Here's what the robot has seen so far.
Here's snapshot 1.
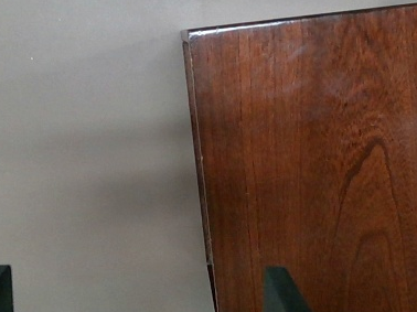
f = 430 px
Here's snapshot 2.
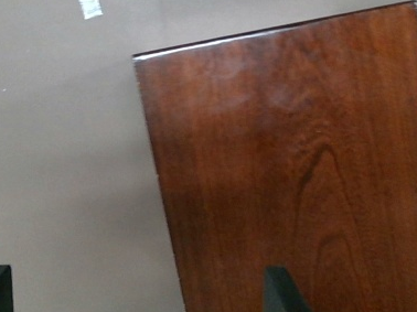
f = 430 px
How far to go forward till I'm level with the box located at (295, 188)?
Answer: 23.0 cm.
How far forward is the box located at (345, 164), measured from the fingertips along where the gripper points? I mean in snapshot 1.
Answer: 21.7 cm.
